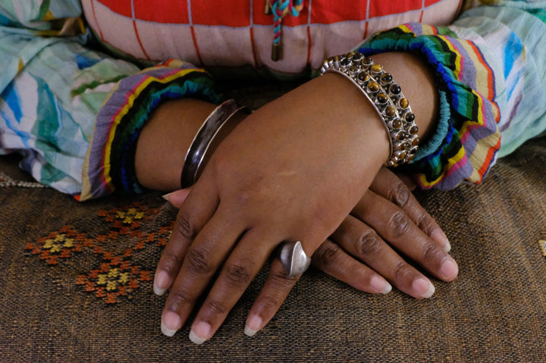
Out of pixel 119,172 and the tiger's eye bangle located at 381,102, the one further from the camera is pixel 119,172.
Relative to the camera, the silver ring located at 293,258 sits at a depth of 34.7 centimeters.
The depth of the rainbow striped ruffle located at 457,104 is 38.2 centimeters.
From the viewpoint of this photo, pixel 375,148 is 36.1 centimeters away.
